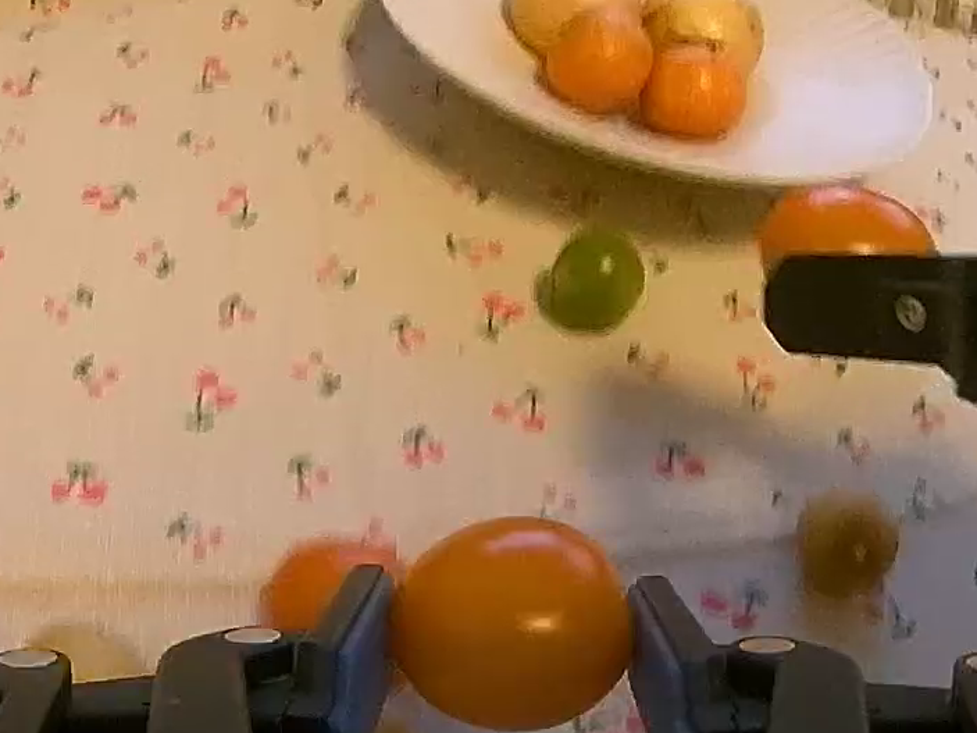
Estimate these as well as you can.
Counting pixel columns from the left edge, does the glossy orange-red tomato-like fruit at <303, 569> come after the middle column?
no
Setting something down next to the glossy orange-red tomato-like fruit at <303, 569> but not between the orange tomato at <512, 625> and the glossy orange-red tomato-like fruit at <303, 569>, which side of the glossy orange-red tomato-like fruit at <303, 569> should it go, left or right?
left
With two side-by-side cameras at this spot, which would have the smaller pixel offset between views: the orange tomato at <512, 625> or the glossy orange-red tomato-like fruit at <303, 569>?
the glossy orange-red tomato-like fruit
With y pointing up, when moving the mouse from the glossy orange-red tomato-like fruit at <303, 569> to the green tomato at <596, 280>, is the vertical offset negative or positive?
positive
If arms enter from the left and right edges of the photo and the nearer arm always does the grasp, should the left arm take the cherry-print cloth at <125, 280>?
yes
